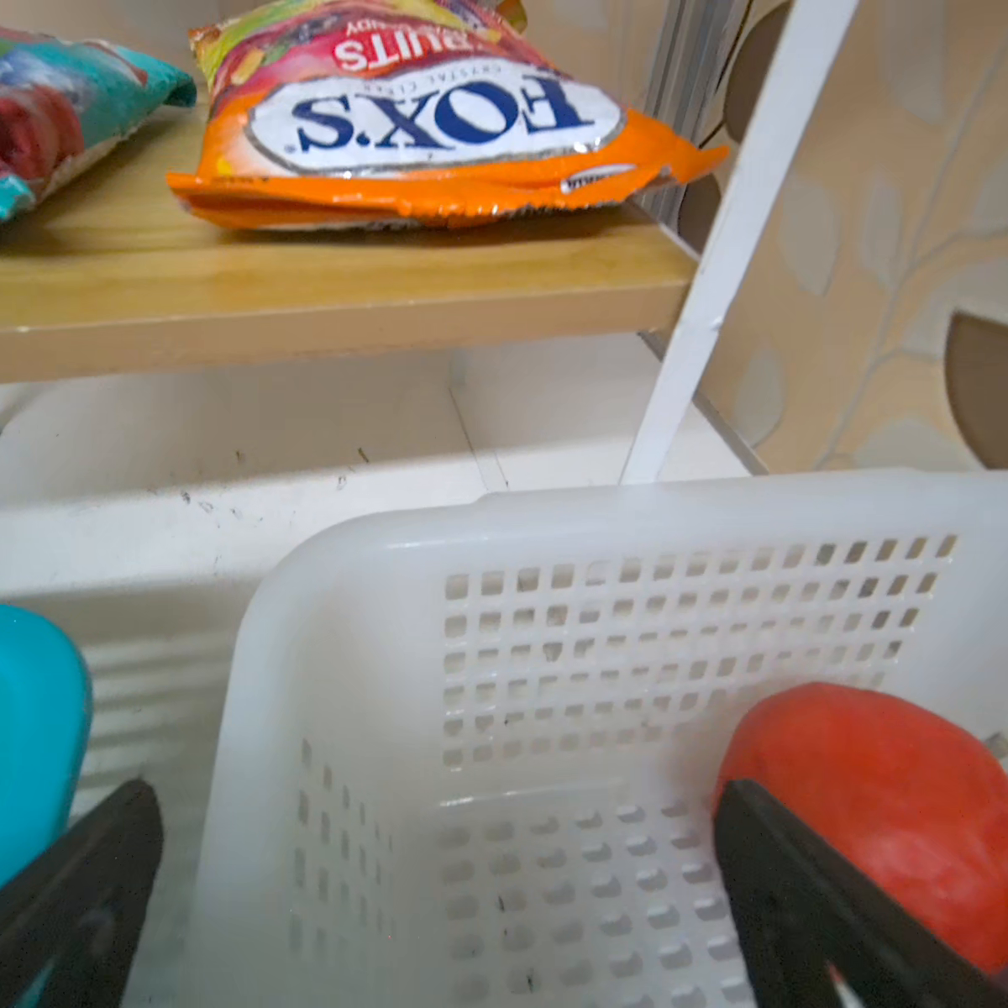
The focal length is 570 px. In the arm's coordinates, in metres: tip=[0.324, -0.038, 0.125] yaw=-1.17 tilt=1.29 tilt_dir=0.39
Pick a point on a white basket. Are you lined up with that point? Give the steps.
White basket: at (506, 663)
Going straight down, the gripper lands at: (417, 956)
Error right in the picture ≈ 0.025 m
Error up in the picture ≈ 0.060 m
Picture right, in the arm's axes = (cos(yaw), sin(yaw)) = (cos(-1.17), sin(-1.17)) = (0.390, -0.921)
Picture up, in the arm's axes = (-sin(yaw), cos(yaw)) = (0.921, 0.390)
Move = error right × picture right + error up × picture up = 0.025 × (0.390, -0.921) + 0.060 × (0.921, 0.390) = (0.065, 0.000) m
New position = tip + move = (0.324, -0.038) + (0.065, 0.000) = (0.389, -0.038) m
Length of the move = √(0.065² + 0.000²) = 0.065 m
Lined up (within 0.02 m)? 0.065 ≥ 0.02, so no
